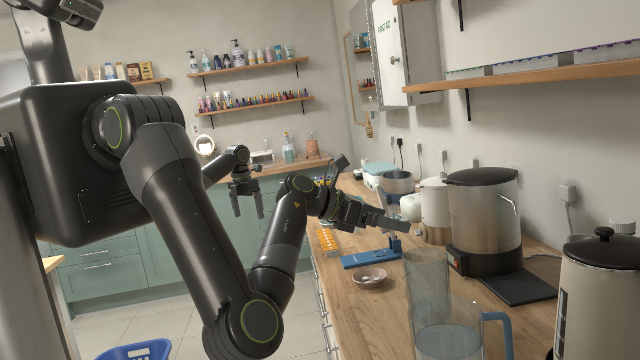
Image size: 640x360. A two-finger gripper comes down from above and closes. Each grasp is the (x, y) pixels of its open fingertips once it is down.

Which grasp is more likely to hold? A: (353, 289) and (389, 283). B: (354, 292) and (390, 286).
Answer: A

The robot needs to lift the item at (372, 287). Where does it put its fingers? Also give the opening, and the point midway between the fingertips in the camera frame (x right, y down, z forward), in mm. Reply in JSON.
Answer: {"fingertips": [[356, 290], [388, 283]], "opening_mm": 84, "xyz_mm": [130, 265, 1048]}

